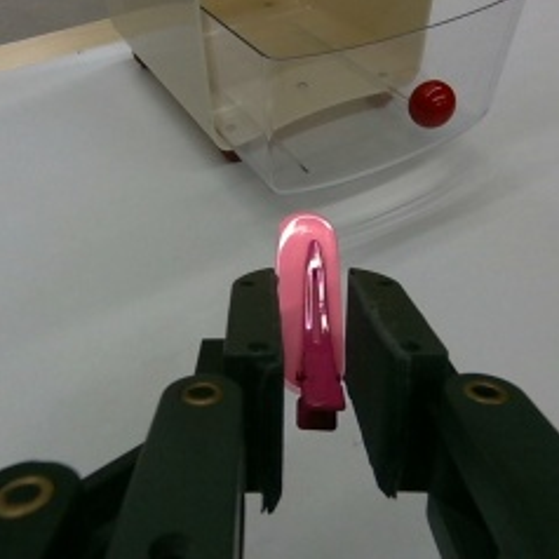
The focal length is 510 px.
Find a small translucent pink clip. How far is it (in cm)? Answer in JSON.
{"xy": [308, 297], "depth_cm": 10.9}
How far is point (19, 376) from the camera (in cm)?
18.9
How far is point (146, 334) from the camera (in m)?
0.200
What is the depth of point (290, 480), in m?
0.163
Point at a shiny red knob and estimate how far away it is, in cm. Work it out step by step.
Position in the image: (433, 99)
Endpoints: (432, 81), (432, 128)
Span in pixels = 128 - 81 = 47 px
Actual span ~ 1.7 cm
Distance = focal length * actual span / span in pixels = 510 * 1.7 / 47 = 18.4 cm
